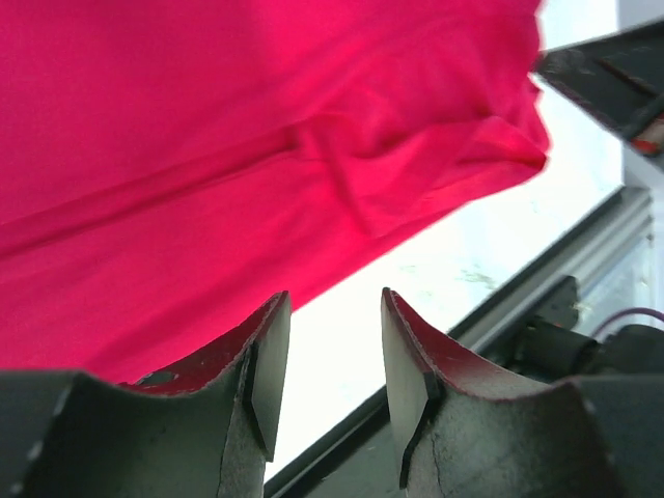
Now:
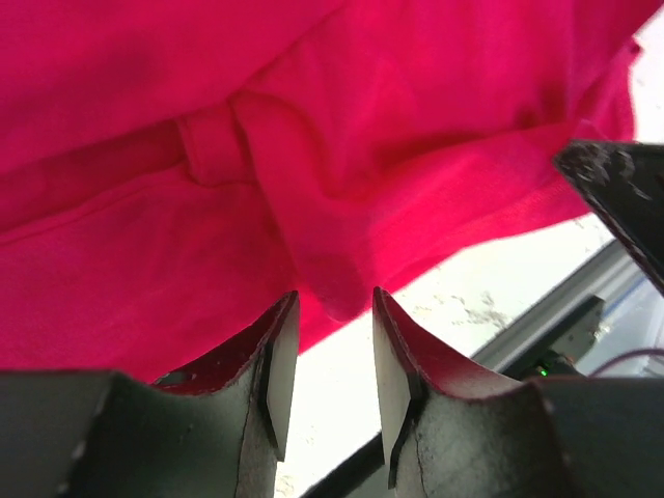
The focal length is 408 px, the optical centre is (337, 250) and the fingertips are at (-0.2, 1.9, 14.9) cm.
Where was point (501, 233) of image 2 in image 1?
[469, 197]
